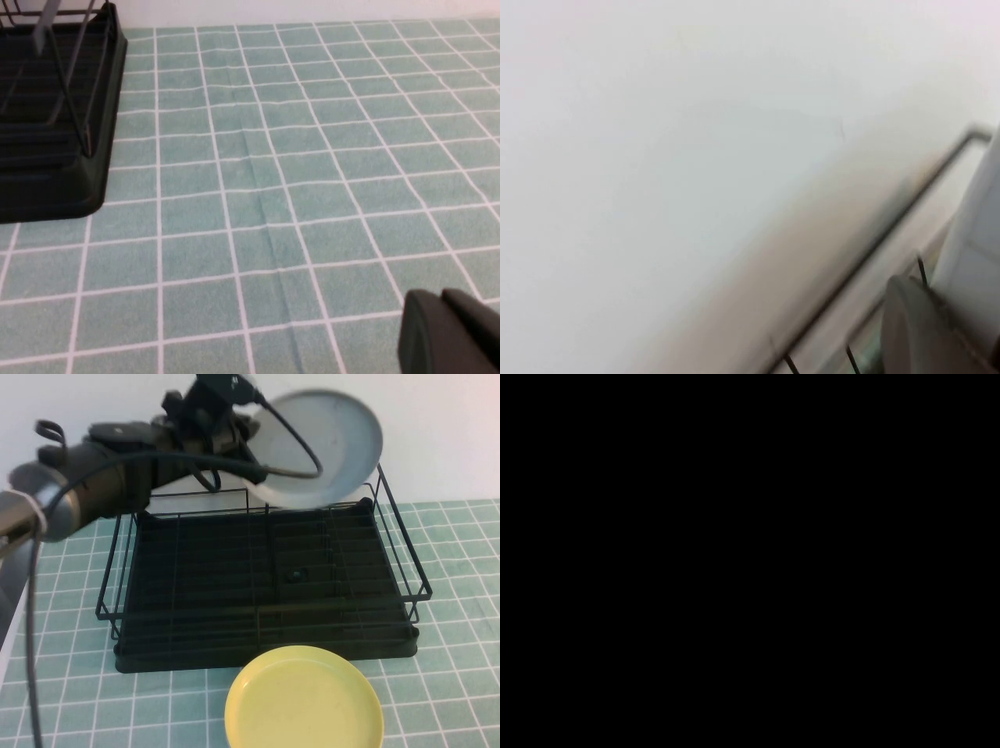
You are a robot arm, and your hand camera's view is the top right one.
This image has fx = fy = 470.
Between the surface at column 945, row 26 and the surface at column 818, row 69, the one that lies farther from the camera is the surface at column 945, row 26.
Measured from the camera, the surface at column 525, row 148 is two hundred nineteen millimetres away.
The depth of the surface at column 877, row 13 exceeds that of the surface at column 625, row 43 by eighty-eight millimetres.
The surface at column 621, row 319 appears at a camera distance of two hundred seventy-nine millimetres.
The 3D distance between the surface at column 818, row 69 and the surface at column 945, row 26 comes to one hundred twenty-three millimetres.
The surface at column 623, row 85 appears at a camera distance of two hundred forty millimetres.
